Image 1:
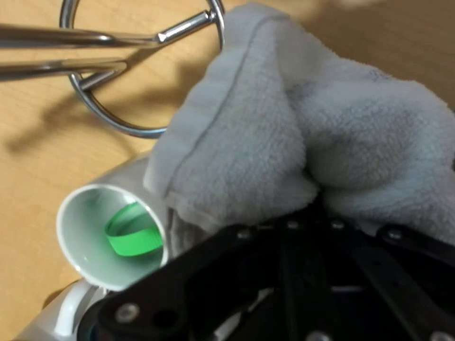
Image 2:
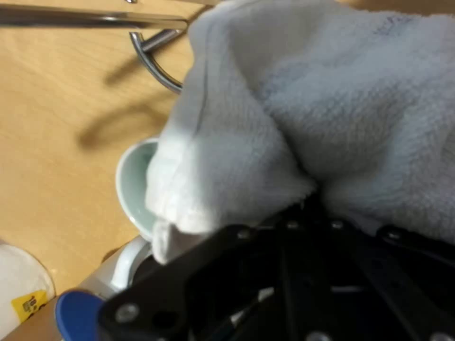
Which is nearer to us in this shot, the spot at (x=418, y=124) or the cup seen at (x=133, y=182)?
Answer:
The spot at (x=418, y=124).
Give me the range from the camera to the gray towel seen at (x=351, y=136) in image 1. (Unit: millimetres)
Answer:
Roughly 116 mm.
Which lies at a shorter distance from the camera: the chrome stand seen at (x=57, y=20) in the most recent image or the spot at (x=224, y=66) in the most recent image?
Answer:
The spot at (x=224, y=66) in the most recent image.
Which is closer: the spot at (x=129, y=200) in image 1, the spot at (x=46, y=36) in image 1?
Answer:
The spot at (x=46, y=36) in image 1.
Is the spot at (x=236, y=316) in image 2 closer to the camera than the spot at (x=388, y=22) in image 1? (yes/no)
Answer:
Yes.
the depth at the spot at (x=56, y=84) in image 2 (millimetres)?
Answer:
Roughly 334 mm.
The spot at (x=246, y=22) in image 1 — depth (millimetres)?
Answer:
Roughly 125 mm.
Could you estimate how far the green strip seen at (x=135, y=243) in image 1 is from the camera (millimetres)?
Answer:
Roughly 243 mm.
